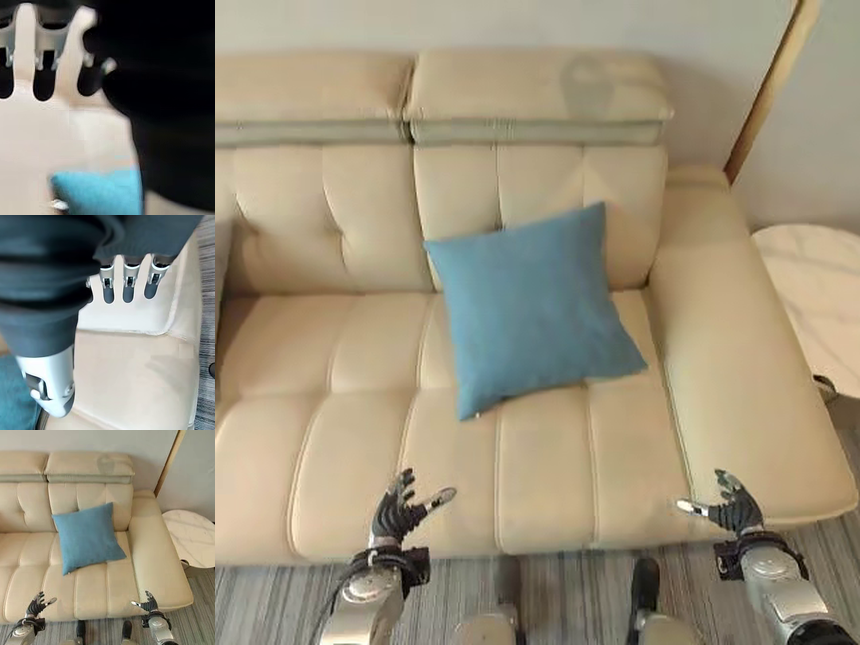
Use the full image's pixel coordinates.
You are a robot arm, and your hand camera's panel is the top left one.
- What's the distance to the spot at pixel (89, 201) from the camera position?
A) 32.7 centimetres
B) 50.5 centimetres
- A)
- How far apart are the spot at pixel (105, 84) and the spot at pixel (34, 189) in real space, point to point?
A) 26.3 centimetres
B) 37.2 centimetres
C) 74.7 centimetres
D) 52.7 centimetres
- A)
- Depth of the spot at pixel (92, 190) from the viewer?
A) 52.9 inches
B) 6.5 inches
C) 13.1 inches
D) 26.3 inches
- C)
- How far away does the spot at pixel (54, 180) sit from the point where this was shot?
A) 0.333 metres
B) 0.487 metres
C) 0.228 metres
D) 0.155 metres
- A)
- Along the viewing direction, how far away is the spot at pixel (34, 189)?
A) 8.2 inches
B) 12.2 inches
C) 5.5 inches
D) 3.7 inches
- B)
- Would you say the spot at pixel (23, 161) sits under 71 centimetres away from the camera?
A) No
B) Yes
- B)
